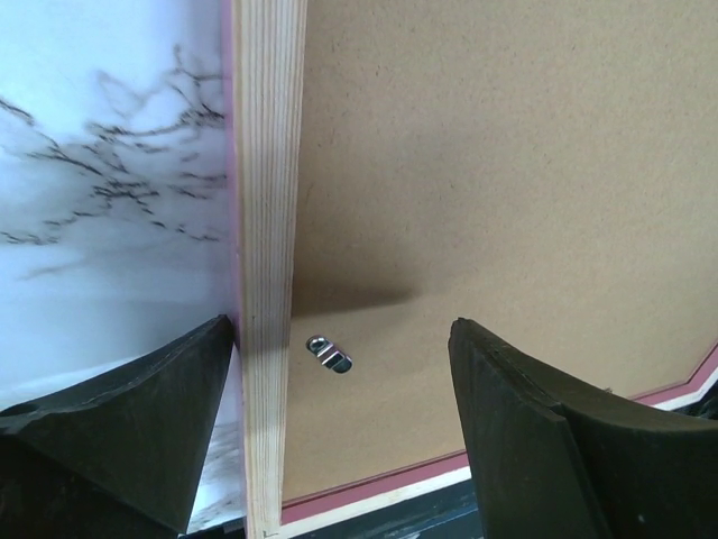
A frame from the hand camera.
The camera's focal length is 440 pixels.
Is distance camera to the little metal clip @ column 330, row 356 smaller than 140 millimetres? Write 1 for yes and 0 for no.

0

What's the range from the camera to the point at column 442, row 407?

Approx. 230 millimetres

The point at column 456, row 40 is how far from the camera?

Approx. 125 millimetres

